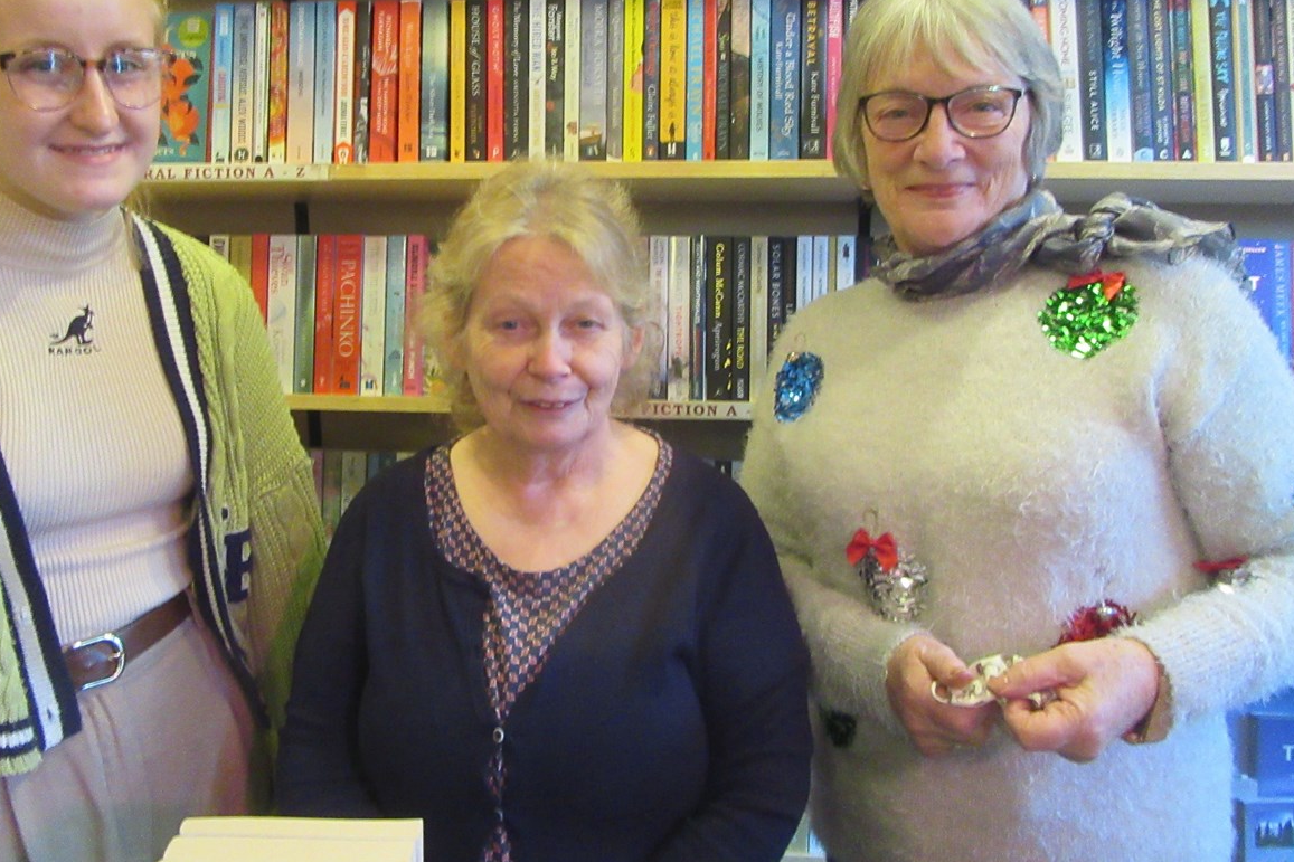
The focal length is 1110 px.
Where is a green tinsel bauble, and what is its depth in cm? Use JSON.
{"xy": [1087, 318], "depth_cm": 80.9}
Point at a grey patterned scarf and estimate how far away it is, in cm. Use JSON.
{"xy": [1054, 244], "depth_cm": 82.3}
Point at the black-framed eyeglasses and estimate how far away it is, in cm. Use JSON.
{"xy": [68, 76], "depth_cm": 80.7}
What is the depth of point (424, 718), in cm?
79.8
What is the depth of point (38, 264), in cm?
85.8
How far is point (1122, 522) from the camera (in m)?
0.789
